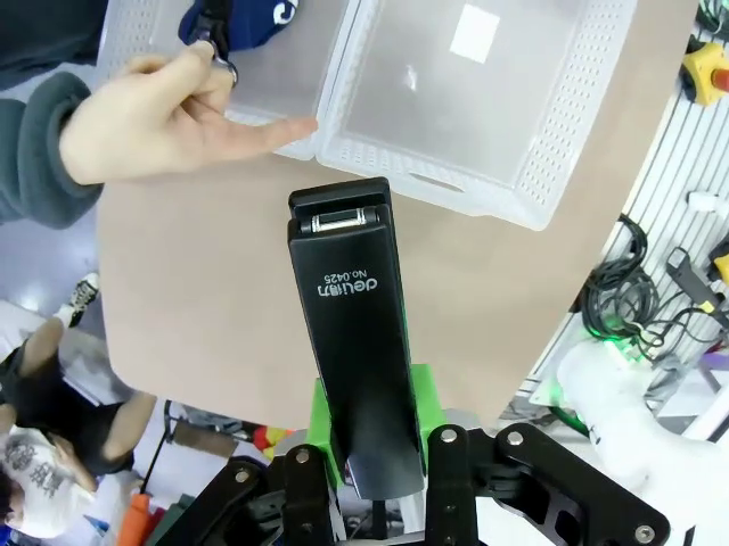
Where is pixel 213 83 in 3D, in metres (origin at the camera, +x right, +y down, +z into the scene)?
(-0.092, -0.118, 0.217)

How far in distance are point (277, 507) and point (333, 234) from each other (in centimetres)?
7.3

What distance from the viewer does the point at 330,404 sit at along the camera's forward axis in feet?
0.40

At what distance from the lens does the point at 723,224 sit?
21.61 inches

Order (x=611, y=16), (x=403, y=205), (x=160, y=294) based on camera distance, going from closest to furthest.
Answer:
1. (x=611, y=16)
2. (x=403, y=205)
3. (x=160, y=294)

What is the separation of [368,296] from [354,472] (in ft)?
0.22

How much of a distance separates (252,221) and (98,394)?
2088mm

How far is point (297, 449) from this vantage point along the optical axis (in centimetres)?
10.6

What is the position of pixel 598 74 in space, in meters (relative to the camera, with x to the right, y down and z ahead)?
(0.199, -0.176, 0.285)

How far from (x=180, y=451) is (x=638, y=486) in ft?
7.08

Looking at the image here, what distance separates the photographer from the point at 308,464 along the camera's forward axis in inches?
3.89

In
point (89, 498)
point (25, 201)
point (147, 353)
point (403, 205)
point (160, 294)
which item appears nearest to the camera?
point (25, 201)

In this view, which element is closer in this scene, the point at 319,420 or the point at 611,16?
the point at 319,420

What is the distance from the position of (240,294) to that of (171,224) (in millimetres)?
115

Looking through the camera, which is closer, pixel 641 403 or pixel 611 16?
pixel 611 16

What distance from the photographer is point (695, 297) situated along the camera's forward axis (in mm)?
586

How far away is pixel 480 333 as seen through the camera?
0.50m

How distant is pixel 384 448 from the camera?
127mm

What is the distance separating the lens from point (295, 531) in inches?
3.02

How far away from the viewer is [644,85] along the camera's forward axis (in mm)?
340

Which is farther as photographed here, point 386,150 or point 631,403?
point 631,403

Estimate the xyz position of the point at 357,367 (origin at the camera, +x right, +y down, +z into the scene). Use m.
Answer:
(-0.003, 0.025, 0.115)

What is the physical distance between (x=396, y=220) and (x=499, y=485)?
1.141 ft
